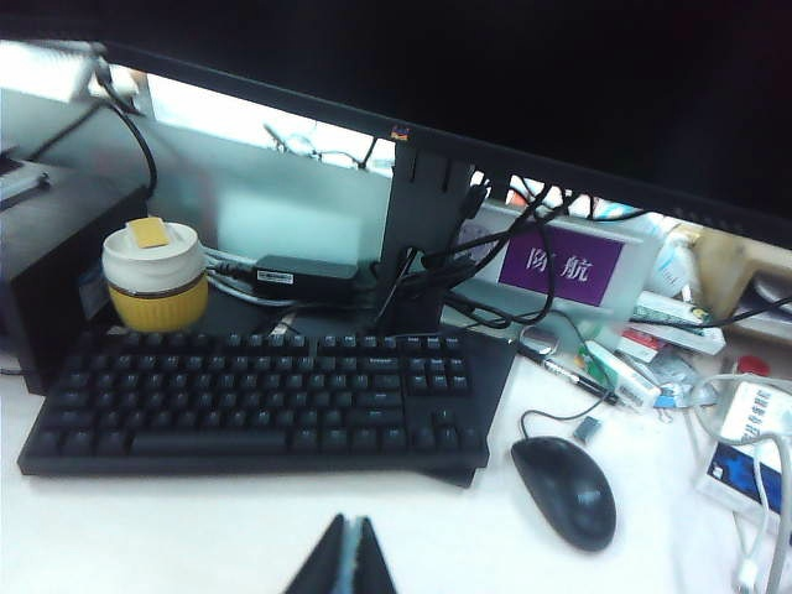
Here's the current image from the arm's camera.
Question: How much more forward travel do the fingers need to be level with the keyboard at x=177, y=402?
Answer: 29.9 cm

Question: to reach the black mouse at x=567, y=485 do the jaws go right? True or false?
Answer: true

Question: How far must you still advance to be level with the black mouse at x=567, y=485?
Answer: 26.5 cm

Question: Side of the keyboard at x=177, y=402 with respect to the end effector: left or right?
Answer: left

